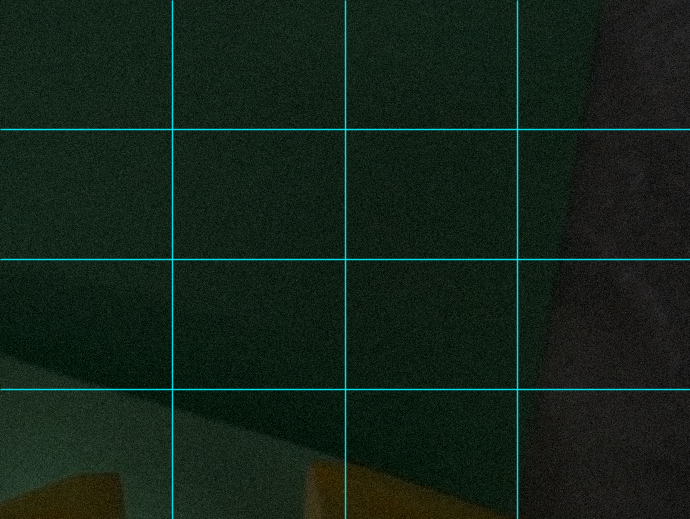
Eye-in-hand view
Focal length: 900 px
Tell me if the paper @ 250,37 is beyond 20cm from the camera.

No

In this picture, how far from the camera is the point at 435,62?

10.3cm

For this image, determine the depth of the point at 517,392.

10.6cm

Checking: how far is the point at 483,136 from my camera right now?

10.2cm

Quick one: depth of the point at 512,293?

10.4cm

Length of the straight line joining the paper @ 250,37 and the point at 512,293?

4.3cm

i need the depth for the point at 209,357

11.7cm

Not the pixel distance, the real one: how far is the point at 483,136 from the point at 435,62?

1.0cm

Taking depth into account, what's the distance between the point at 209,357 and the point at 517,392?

3.8cm

